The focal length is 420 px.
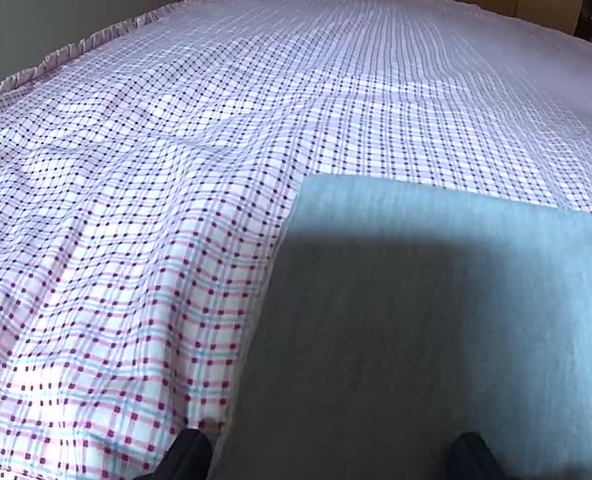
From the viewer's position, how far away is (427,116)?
272mm

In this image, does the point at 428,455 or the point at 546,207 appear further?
the point at 546,207

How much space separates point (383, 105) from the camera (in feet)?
0.918

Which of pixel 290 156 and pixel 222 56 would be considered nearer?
pixel 290 156

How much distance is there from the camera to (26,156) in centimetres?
22.9

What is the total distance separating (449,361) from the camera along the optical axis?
122mm

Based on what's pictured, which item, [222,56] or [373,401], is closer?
[373,401]

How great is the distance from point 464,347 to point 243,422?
0.246ft

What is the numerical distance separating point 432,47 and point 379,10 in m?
0.274

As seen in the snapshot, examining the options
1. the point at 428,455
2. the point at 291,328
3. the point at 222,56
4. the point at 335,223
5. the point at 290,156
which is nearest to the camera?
the point at 428,455

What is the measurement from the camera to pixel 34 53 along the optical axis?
1.417 m

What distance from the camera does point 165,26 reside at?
1.672ft

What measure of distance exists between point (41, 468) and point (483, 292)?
16.5 centimetres

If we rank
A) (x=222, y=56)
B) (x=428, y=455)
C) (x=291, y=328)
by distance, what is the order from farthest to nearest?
1. (x=222, y=56)
2. (x=291, y=328)
3. (x=428, y=455)

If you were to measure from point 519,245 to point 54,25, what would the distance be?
6.764 ft

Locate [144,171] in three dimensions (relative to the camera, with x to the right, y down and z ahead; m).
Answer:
(-0.081, -0.039, 0.213)

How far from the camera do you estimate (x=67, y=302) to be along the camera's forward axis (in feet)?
0.480

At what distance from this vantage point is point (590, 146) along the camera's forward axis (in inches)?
11.10

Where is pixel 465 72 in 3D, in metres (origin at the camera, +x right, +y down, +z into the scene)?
(0.165, -0.179, 0.380)

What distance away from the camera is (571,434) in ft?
0.332

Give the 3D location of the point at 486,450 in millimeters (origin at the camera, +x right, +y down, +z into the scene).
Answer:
(48, 51, 86)

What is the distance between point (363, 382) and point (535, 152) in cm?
22.3

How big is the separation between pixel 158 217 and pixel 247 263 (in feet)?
0.185
